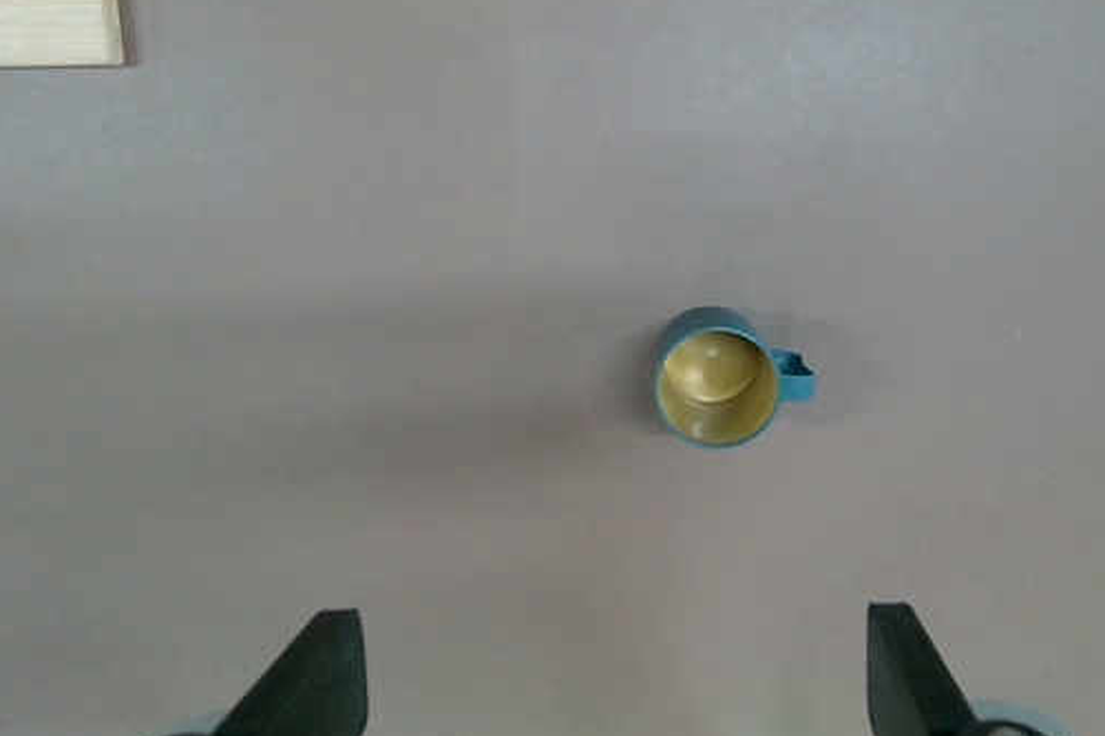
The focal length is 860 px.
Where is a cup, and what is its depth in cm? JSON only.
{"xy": [723, 383], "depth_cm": 63.2}
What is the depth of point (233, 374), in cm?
65.4
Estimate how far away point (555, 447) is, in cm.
66.0
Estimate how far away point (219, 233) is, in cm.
63.4
